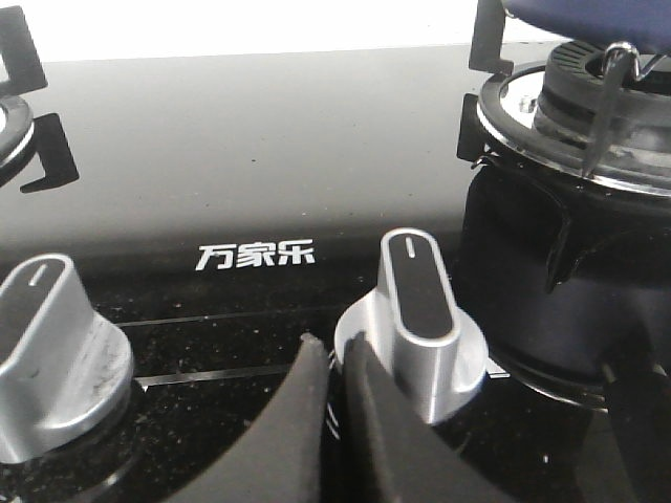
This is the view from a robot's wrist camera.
| real distance point (386, 342) to the silver knob near (419, 326) | 1.5cm. |
